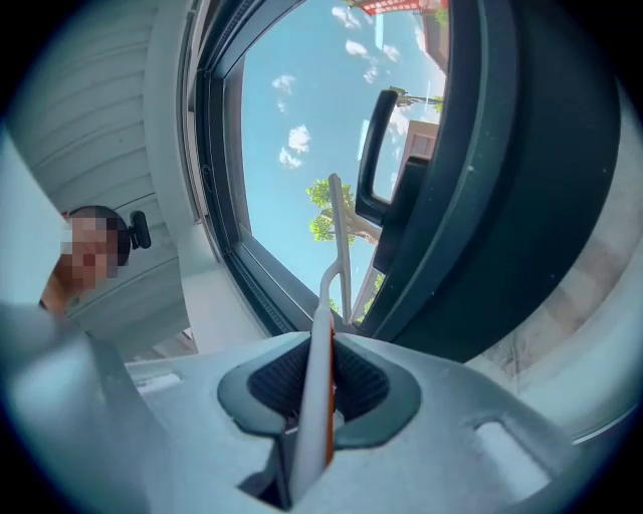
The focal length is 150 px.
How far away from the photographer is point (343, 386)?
0.081 m

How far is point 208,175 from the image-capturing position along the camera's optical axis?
446 millimetres

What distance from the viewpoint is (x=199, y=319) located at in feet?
1.412

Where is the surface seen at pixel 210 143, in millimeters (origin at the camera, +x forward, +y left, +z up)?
(377, 392, 404)

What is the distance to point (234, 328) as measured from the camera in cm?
43.6

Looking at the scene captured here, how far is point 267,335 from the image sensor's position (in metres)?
0.430

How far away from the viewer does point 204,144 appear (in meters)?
0.376

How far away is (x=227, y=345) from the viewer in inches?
15.17

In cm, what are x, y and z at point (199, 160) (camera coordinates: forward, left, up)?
(40.3, 45.1, 36.1)

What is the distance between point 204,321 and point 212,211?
17.09 inches

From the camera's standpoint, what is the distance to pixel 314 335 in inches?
3.91

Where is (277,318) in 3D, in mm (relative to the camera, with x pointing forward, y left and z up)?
(426, 136, -177)

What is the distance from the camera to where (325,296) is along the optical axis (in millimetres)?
129
